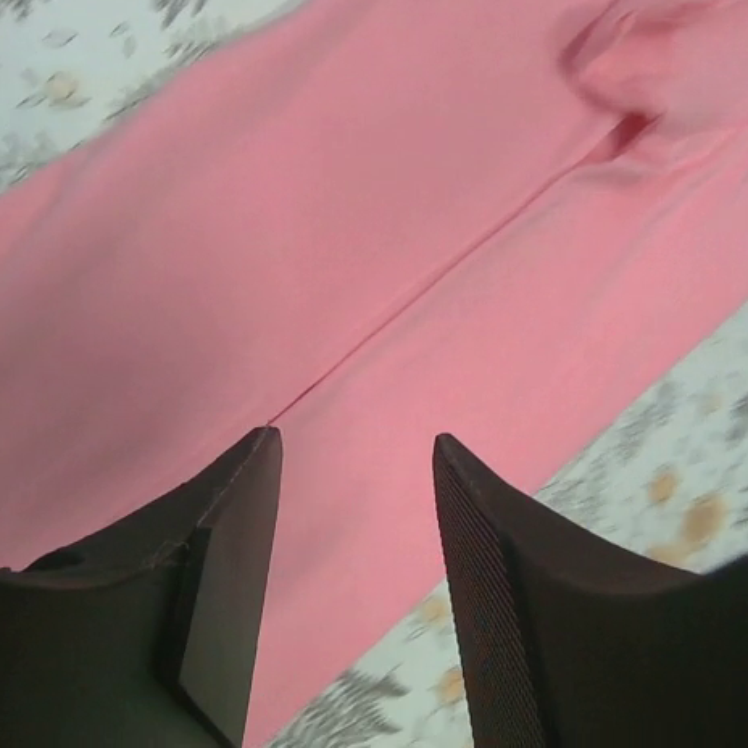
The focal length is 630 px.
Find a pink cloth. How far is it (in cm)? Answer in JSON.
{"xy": [429, 208], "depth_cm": 24.3}
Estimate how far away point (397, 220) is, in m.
0.239
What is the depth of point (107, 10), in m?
0.194
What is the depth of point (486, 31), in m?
0.237
